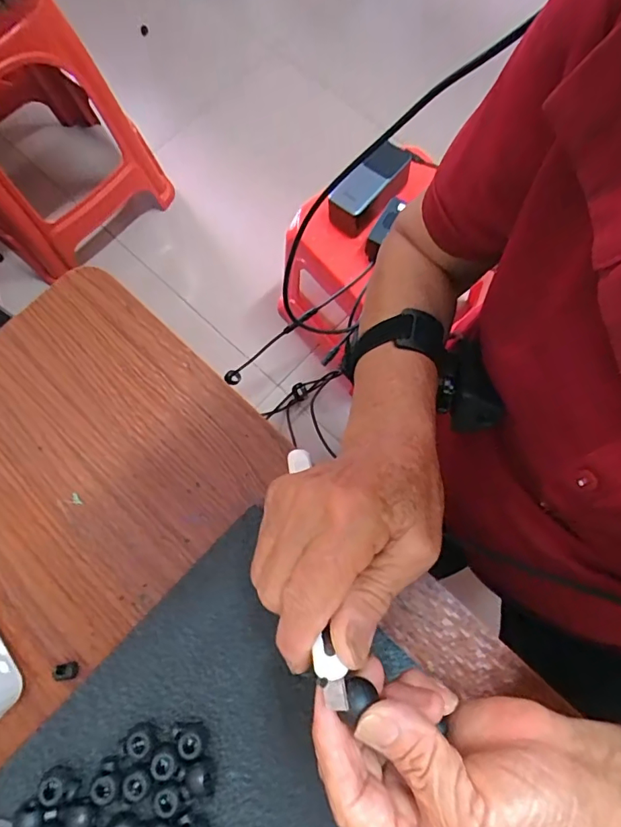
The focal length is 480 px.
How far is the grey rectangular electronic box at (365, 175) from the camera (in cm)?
68.0
